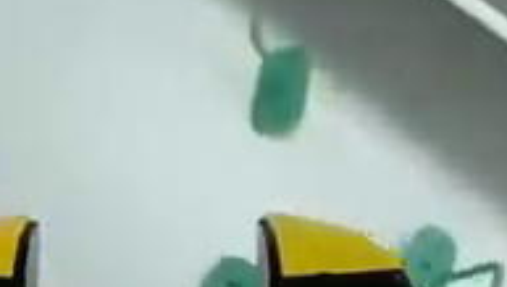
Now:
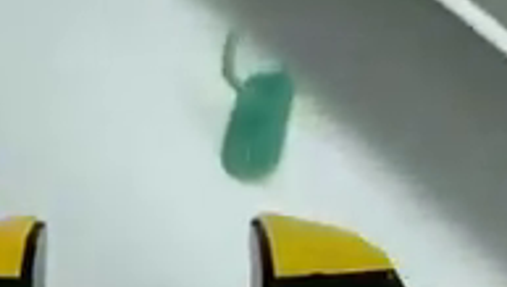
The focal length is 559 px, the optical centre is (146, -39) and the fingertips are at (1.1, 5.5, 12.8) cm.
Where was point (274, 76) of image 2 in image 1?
[293, 50]
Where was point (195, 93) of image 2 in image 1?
[222, 69]
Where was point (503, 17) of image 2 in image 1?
[493, 0]
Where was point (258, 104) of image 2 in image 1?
[280, 73]
